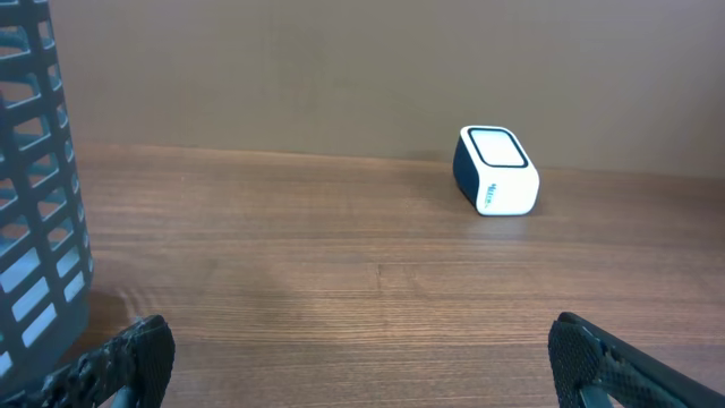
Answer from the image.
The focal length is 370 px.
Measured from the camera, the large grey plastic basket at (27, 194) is 199 millimetres away.
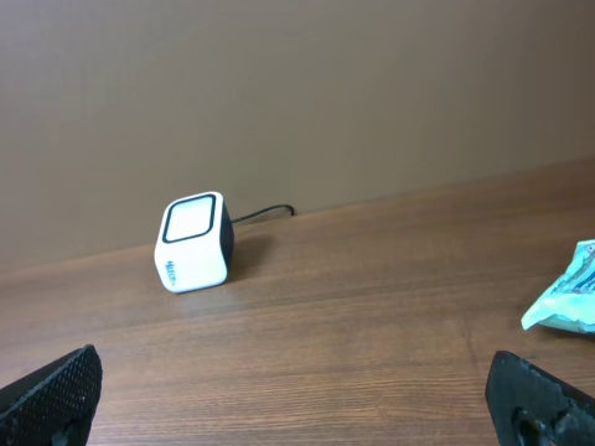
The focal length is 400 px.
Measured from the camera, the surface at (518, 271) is 392 millimetres away.
